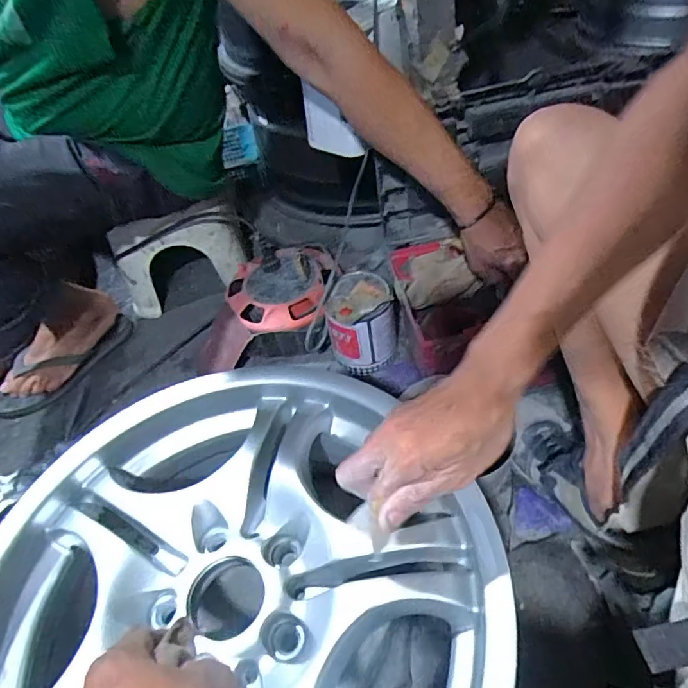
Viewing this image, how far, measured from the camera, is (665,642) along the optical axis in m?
0.317

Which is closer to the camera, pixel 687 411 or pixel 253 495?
pixel 687 411

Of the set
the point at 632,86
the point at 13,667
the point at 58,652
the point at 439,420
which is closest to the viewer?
the point at 439,420

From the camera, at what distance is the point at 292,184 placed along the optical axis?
1062 millimetres

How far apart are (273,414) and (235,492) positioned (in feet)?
0.296

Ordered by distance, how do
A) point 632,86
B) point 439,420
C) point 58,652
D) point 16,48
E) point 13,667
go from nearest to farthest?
point 439,420 < point 13,667 < point 58,652 < point 16,48 < point 632,86

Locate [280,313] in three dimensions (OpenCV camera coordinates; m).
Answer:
(-0.099, -0.048, 0.799)

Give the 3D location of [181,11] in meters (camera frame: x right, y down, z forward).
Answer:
(-0.157, -0.322, 0.496)

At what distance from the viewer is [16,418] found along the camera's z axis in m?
0.819

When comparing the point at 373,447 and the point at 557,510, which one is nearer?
the point at 373,447

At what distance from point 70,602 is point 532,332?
0.514 m

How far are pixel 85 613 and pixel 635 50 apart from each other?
1.345 m

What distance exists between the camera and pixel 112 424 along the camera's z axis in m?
0.543

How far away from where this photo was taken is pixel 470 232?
62.9 cm

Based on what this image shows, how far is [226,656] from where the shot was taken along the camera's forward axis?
1.364 ft

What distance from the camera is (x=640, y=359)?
427 mm

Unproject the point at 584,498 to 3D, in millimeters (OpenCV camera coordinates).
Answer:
(265, 171, 565)

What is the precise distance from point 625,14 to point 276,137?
0.745 metres

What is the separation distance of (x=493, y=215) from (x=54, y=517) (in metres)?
0.581

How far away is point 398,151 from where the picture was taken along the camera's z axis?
594 millimetres

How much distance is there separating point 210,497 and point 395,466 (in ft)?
0.747

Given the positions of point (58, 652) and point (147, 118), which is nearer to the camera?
point (58, 652)

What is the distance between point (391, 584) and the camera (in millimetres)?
406
